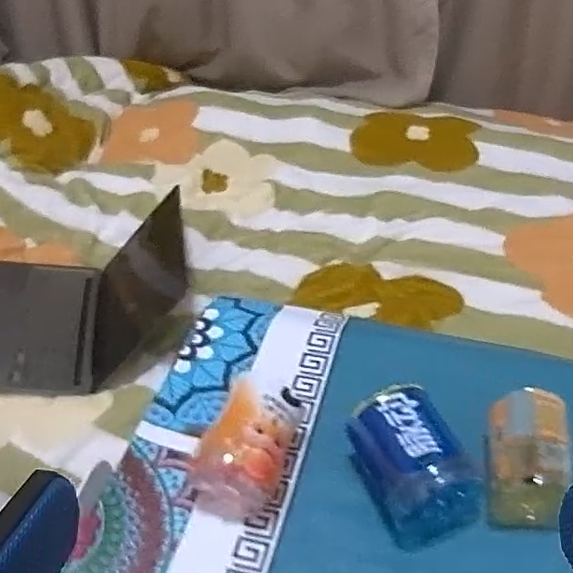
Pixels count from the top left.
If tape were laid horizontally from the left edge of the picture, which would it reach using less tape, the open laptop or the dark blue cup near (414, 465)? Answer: the open laptop
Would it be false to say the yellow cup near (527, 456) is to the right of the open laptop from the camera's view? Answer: no
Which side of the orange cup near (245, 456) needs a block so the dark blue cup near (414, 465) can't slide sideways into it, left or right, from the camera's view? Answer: right
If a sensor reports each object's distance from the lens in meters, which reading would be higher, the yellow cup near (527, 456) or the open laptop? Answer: the open laptop
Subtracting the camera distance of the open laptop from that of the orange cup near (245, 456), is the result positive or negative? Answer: negative
